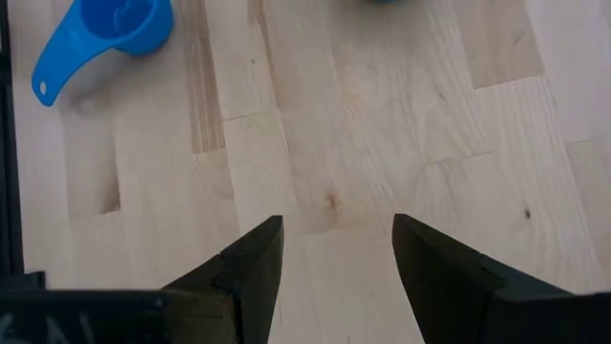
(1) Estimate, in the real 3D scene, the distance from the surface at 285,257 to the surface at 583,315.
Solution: Around 19.5cm.
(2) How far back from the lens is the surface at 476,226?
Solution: Somewhere near 20.7cm.
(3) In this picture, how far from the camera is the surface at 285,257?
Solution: Maybe 22.3cm.
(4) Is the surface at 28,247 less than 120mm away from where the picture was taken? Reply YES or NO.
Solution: NO.
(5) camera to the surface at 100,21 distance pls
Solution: It's roughly 23.8cm from the lens.
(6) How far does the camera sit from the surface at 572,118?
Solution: Close to 20.6cm.
